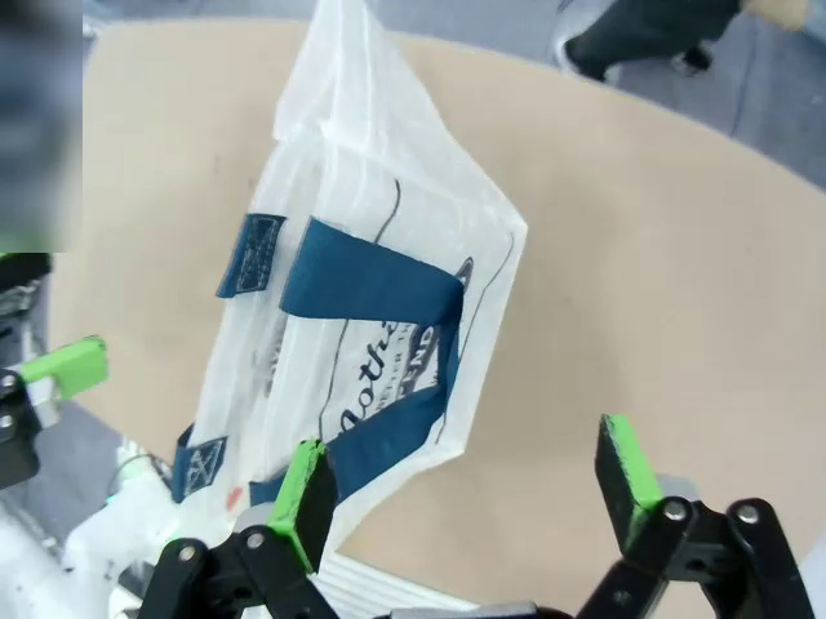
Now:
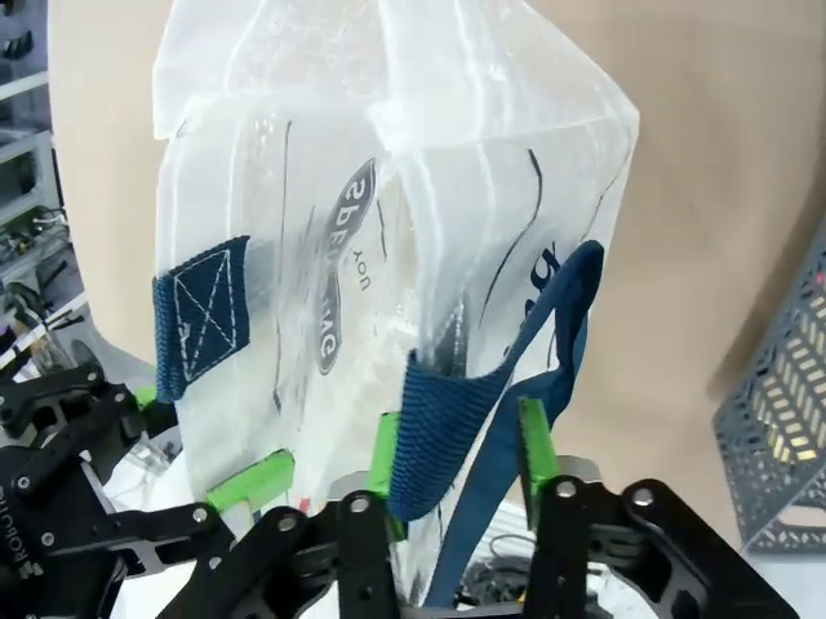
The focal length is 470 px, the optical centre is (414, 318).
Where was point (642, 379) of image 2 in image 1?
[529, 448]
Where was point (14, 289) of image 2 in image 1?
out of view
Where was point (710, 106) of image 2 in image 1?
[580, 215]
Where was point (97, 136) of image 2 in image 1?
[96, 193]
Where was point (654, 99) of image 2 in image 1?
[537, 211]
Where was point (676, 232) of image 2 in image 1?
[553, 316]
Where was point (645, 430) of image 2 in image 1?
[536, 498]
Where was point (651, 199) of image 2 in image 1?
[532, 289]
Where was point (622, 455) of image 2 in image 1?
[516, 526]
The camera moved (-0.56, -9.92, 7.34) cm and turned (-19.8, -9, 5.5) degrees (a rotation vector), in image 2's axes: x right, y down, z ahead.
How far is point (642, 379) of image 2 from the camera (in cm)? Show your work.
Match in image 1: (529, 448)
Lens distortion: too large to triangulate
Estimated depth ≈ 39.4 cm
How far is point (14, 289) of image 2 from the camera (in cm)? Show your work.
Match in image 1: out of view, so can't triangulate
Estimated depth ≈ 134.2 cm
